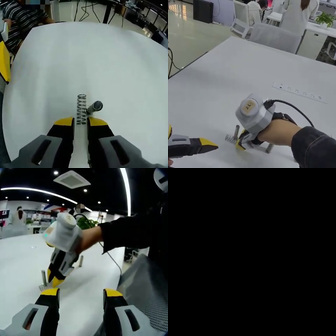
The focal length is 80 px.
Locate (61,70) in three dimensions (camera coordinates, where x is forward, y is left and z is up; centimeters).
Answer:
(16.3, 4.7, 3.0)

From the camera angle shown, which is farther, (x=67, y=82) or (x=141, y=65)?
(x=141, y=65)

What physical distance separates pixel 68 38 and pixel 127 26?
132.85 inches

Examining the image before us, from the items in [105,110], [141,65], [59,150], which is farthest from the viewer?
[141,65]

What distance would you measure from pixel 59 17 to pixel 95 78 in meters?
2.62

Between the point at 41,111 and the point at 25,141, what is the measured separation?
79 mm

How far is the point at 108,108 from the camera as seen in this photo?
0.14 metres

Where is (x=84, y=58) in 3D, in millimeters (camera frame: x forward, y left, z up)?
(183, -2, 61)

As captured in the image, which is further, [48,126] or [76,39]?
[76,39]

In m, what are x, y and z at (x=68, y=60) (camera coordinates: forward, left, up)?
(0.176, 0.034, 0.054)

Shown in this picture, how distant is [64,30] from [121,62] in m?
0.23

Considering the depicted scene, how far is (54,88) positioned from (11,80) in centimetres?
12.9

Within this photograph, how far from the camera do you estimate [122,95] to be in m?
0.15

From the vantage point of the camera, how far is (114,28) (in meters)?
0.29

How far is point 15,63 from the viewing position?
16.0 centimetres

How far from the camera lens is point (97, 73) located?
168 millimetres

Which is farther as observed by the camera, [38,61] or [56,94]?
[38,61]

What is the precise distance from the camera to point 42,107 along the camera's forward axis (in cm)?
12.6

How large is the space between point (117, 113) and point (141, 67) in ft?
0.55

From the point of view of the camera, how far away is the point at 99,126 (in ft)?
0.27

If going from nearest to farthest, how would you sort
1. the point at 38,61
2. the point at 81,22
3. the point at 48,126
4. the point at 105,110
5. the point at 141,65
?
the point at 48,126
the point at 105,110
the point at 38,61
the point at 141,65
the point at 81,22

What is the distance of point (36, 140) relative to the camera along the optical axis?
46mm

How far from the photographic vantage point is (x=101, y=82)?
0.16 metres
